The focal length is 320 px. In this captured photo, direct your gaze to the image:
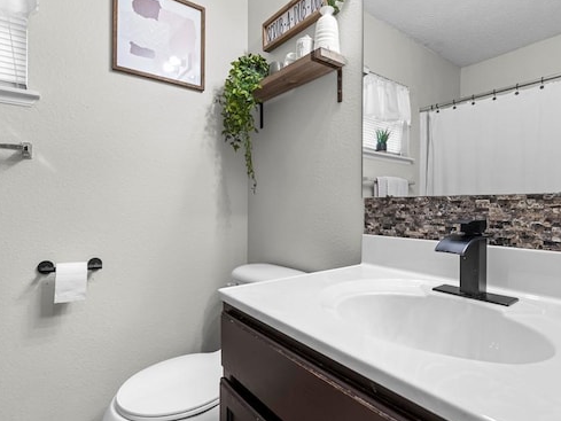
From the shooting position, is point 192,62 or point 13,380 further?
point 192,62

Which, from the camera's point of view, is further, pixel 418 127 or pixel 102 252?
pixel 102 252

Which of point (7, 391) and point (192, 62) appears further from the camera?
point (192, 62)

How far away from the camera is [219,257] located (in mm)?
1617

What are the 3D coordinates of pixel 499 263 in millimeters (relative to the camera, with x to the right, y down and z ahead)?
(543, 132, 796)

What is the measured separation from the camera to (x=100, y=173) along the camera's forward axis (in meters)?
1.30

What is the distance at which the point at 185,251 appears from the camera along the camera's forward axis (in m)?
1.51

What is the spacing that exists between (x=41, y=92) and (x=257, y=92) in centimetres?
84

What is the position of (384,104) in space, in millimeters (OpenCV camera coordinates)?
(350, -352, 1090)

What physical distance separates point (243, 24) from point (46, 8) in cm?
88

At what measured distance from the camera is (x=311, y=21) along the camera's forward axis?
1.30 m

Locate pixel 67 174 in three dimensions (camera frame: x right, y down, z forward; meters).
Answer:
(-0.82, -0.14, 1.23)

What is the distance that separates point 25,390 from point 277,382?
113 centimetres

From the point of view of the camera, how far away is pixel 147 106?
1.41m

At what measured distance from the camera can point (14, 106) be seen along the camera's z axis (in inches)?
44.8

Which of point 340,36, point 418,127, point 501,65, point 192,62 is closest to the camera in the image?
point 501,65

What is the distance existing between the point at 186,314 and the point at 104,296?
1.22ft

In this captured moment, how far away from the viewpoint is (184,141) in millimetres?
1502

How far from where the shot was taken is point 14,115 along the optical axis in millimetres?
1139

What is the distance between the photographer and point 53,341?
120cm

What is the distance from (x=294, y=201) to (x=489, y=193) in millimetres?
754

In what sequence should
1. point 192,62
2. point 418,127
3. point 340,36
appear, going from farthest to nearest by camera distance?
point 192,62 → point 340,36 → point 418,127

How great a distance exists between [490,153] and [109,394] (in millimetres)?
1618
